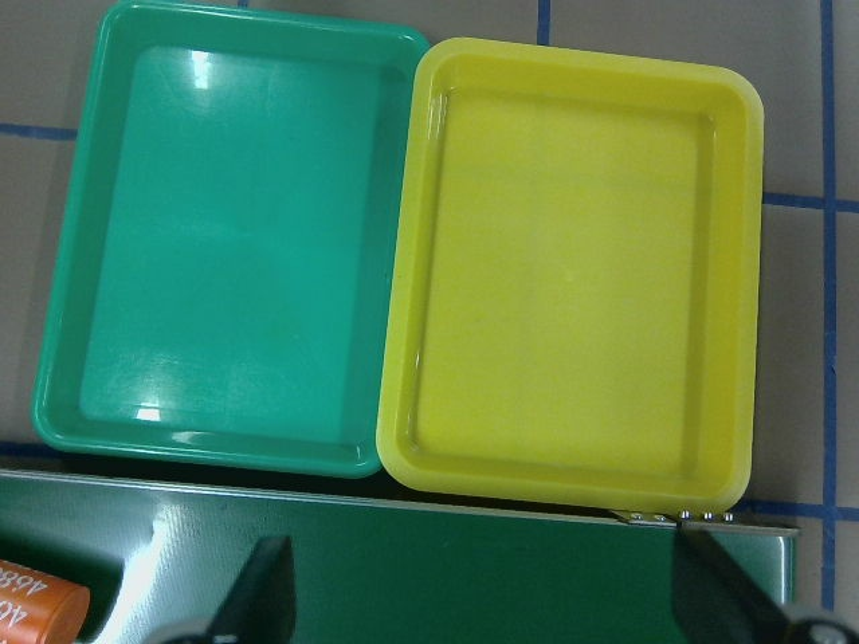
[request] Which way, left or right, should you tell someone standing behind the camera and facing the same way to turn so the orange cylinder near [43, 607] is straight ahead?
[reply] Left
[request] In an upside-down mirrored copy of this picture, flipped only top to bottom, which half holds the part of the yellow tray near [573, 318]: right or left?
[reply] Right
